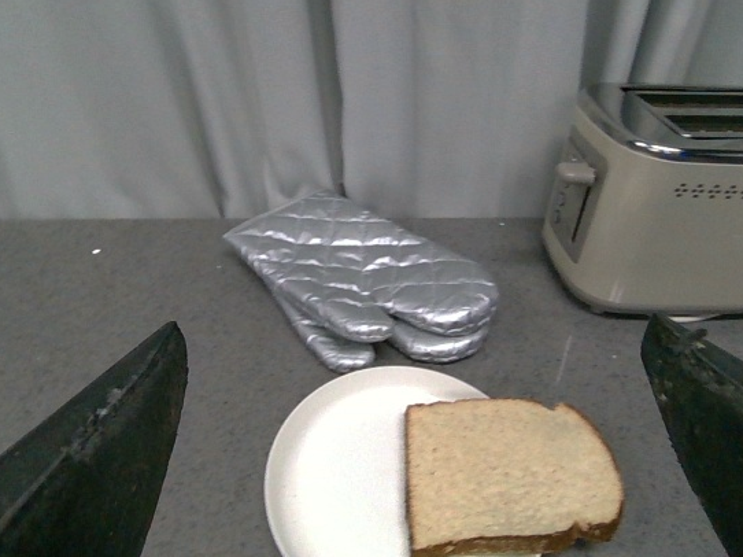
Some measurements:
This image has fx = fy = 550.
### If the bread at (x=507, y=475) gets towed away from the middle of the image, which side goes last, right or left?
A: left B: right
A

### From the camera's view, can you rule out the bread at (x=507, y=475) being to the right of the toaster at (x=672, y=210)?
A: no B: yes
B

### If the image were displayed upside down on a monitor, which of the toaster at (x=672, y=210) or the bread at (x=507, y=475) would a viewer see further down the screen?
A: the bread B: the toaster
B

